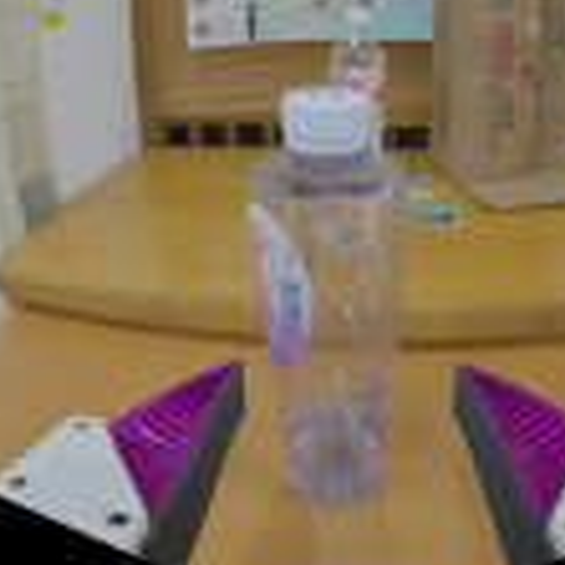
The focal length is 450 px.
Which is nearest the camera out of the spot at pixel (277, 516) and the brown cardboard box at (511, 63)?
the spot at pixel (277, 516)
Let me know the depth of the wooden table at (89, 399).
33.7 cm
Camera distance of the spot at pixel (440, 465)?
26.7 cm
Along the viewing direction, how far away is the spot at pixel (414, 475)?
26.3 cm
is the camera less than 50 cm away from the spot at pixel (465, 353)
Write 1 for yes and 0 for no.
1
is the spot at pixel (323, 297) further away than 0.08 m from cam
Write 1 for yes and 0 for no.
1
